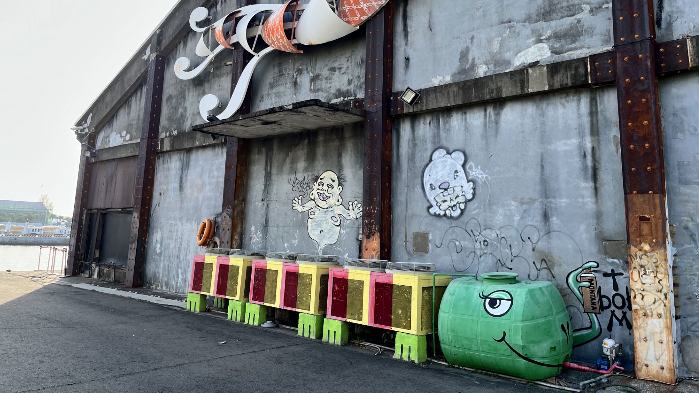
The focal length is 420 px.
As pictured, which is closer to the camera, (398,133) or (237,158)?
(398,133)

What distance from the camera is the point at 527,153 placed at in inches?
263

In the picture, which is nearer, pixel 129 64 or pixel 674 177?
pixel 674 177

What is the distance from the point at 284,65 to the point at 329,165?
10.3 ft

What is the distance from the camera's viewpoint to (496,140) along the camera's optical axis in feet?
23.1

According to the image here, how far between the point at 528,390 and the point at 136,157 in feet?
46.0

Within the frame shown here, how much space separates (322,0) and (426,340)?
7065mm

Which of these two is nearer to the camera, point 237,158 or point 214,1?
point 237,158

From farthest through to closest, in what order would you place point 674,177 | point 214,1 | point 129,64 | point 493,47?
point 129,64
point 214,1
point 493,47
point 674,177

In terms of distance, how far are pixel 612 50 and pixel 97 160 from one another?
17.2 m

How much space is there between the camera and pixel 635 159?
216 inches

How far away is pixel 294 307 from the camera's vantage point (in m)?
7.56

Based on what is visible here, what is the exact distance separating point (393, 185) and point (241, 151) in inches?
182

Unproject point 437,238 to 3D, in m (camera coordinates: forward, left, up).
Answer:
(7.53, -1.58, -0.75)

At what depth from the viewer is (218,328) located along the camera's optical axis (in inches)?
307

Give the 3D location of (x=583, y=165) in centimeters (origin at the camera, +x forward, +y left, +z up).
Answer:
(616, -345, 45)

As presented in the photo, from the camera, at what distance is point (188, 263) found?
11969 millimetres

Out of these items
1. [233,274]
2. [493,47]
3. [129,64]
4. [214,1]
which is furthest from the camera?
[129,64]

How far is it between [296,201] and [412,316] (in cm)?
459

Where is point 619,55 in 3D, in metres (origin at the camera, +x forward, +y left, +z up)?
(5.81, -3.75, 1.97)

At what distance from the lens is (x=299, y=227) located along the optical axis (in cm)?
965

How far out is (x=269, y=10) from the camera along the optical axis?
10578mm

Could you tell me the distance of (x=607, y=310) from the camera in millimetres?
5805
